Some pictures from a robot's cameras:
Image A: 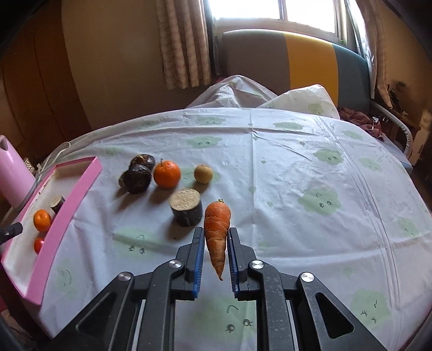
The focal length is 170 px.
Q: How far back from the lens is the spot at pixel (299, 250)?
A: 5.7 inches.
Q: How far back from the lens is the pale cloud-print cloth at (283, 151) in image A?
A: 10.3 inches.
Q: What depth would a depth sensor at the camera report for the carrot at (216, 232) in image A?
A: 4.6 inches.
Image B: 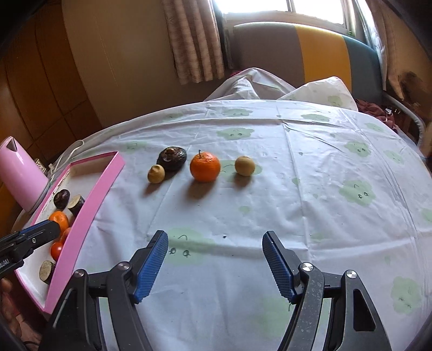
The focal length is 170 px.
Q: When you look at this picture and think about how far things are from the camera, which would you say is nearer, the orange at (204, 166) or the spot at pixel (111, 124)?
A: The orange at (204, 166).
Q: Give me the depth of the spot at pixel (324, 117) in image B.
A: 11.5 inches.
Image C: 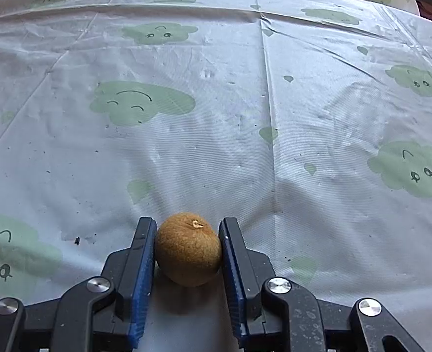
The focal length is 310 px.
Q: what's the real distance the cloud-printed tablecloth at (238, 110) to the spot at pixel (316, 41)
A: 5.0 inches.
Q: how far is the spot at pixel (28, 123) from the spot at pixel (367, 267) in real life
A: 8.1 inches.
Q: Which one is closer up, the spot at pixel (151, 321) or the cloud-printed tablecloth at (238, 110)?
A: The spot at pixel (151, 321).
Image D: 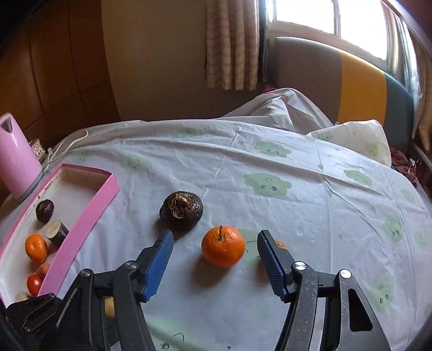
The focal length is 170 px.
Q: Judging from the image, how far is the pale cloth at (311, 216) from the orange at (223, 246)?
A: 4.8 inches.
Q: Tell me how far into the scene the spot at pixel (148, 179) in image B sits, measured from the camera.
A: 8.8 inches.
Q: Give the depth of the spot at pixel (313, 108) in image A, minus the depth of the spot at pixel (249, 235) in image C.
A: 12.8 inches.
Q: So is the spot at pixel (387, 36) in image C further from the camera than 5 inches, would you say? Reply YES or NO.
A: YES.
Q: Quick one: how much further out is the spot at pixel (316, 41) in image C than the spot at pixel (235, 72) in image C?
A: 1.5 inches.
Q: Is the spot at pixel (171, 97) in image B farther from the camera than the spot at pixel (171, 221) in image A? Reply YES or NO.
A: YES.
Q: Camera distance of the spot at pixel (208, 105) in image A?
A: 21.1 inches.
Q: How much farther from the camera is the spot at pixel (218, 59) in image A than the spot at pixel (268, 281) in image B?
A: 29.2 inches.
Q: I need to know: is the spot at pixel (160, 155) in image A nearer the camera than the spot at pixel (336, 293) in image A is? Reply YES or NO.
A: NO.
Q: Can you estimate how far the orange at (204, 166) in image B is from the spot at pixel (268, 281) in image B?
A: 5.6 inches.
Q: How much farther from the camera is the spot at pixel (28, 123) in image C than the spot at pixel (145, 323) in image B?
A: 2.5 inches.
